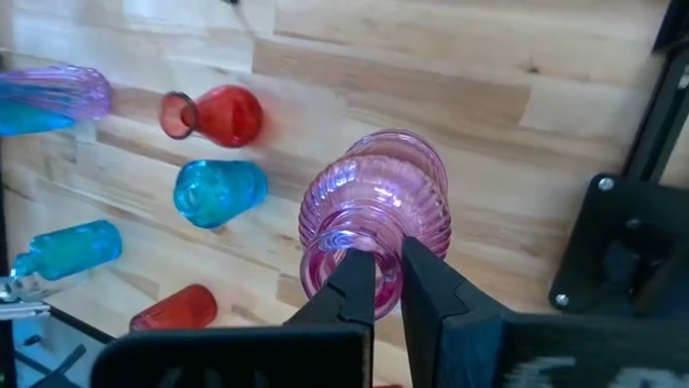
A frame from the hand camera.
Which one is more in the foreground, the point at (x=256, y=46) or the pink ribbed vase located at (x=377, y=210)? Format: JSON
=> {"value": "pink ribbed vase located at (x=377, y=210)"}
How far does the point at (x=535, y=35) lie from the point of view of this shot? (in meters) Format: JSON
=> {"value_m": 0.30}
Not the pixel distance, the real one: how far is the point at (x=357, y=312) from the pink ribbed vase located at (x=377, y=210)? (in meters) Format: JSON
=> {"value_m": 0.05}
